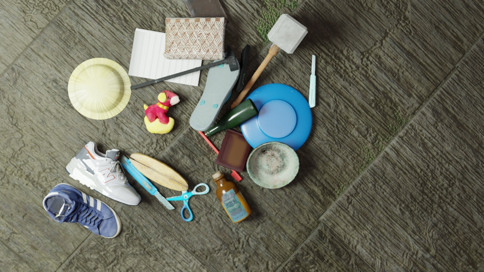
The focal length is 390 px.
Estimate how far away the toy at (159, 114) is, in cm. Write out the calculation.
Edge pixels: (164, 90), (164, 133)
True size across the view: about 13.0 cm
Size in pixels = 133 - 90 = 43 px
Distance from the camera = focal length * true size / size in pixels = 390 * 13.0 / 43 = 117.9 cm
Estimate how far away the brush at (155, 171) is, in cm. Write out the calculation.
Edge pixels: (129, 157), (188, 186)
True size across the view: about 19.3 cm
Size in pixels = sqrt((188 - 129)^2 + (186 - 157)^2) = 66 px
Distance from the camera = focal length * true size / size in pixels = 390 * 19.3 / 66 = 114.0 cm
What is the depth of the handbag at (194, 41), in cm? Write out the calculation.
Edge pixels: (165, 38), (224, 38)
True size across the view: about 17.3 cm
Size in pixels = 224 - 165 = 59 px
Distance from the camera = focal length * true size / size in pixels = 390 * 17.3 / 59 = 114.4 cm
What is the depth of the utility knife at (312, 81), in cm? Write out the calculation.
Edge pixels: (313, 54), (311, 108)
True size across the view: about 16.5 cm
Size in pixels = sqrt((313 - 311)^2 + (108 - 54)^2) = 54 px
Distance from the camera = focal length * true size / size in pixels = 390 * 16.5 / 54 = 119.2 cm
